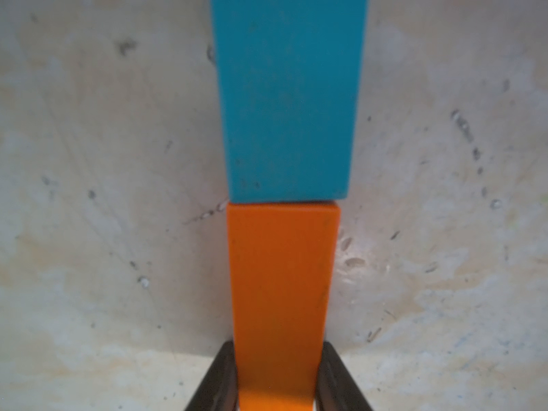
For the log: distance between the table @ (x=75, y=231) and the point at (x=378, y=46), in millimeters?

Roughly 96 mm in a straight line.

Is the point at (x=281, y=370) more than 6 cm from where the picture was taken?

Yes

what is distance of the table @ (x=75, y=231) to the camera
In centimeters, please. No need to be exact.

I'd estimate 7 cm.

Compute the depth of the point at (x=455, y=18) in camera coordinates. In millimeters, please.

55 mm from the camera.

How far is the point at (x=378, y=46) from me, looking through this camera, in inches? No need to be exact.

2 in from the camera.

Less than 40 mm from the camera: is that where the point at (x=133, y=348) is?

No

